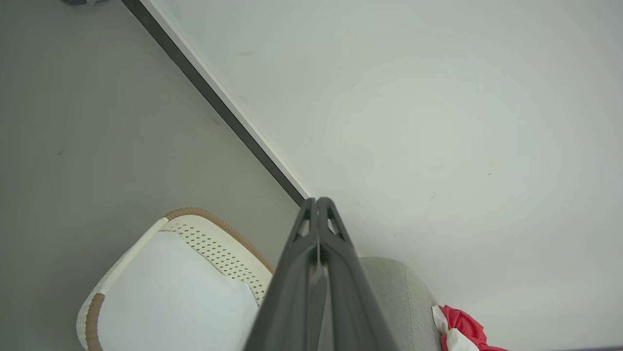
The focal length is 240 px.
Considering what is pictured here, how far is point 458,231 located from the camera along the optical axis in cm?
82.8

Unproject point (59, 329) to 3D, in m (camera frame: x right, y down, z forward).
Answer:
(-0.357, 0.204, 0.313)

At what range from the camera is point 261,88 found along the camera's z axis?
0.647 meters

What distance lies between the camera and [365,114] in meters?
0.637

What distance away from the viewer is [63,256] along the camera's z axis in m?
0.343

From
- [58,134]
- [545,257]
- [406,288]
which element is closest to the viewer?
[58,134]

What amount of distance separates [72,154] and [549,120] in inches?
39.63

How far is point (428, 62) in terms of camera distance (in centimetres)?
53.4

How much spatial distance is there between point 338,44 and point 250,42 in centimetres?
21.4

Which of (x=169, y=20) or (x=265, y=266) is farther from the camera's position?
(x=169, y=20)

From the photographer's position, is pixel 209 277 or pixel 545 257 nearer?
pixel 209 277

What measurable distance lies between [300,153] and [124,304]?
1.818ft

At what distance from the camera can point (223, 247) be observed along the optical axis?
45.6 cm

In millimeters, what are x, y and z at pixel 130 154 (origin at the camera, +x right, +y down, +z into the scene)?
(-368, -62, 473)

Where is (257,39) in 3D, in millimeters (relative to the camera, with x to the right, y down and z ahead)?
(-131, -354, 570)

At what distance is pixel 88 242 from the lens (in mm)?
374

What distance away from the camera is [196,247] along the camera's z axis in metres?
0.465

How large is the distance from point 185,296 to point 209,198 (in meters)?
0.242

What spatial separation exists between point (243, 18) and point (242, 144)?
33.9cm

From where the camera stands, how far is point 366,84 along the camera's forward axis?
0.587 m

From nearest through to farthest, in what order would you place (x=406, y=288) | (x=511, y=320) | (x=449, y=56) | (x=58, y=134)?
(x=58, y=134), (x=449, y=56), (x=406, y=288), (x=511, y=320)

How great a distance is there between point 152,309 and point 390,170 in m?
0.658

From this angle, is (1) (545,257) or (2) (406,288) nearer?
(2) (406,288)
